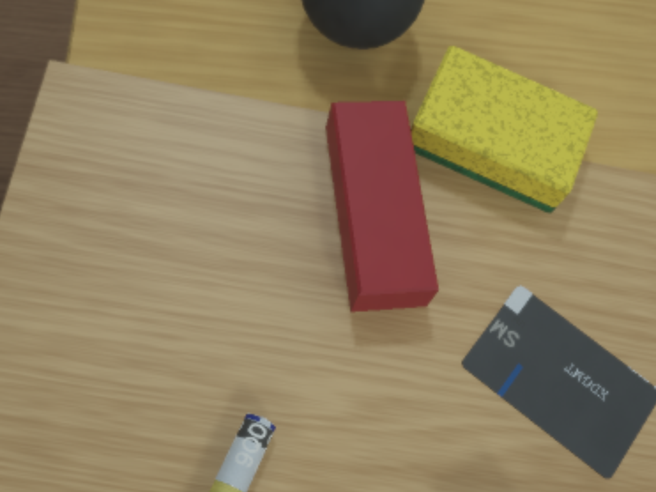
Which object lies further away from the lens, the battery seen at x=236, y=475 or the spot at pixel x=69, y=13?
spot at pixel x=69, y=13
What is the depth value of the block seen at x=379, y=206 in centimeters? No need to be exact.
38
What is the distance between the camera and the sponge seen at x=503, y=130 in centimeters? No need to be exact.
41
